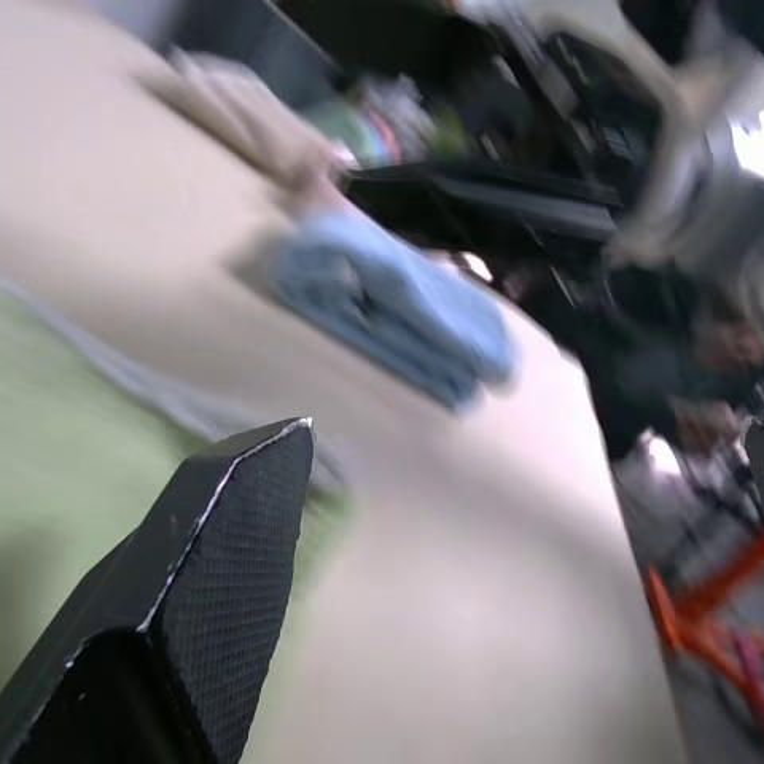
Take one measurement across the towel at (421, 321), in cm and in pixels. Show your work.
Physical size: about 14.5 cm
Endpoints: (290, 237), (508, 377)
Size in the image = sqrt((508 - 290)^2 + (377 - 237)^2) = 259 px
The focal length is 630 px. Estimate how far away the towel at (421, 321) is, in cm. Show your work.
Distance from the camera = focal length * physical size / size in the image = 630 * 14.5 / 259 = 35.3 cm
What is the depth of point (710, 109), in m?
0.171
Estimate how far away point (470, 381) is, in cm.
36.5
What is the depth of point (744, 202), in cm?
22.7
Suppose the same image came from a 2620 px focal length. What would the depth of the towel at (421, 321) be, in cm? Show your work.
Distance from the camera = focal length * physical size / size in the image = 2620 * 14.5 / 259 = 146.7 cm
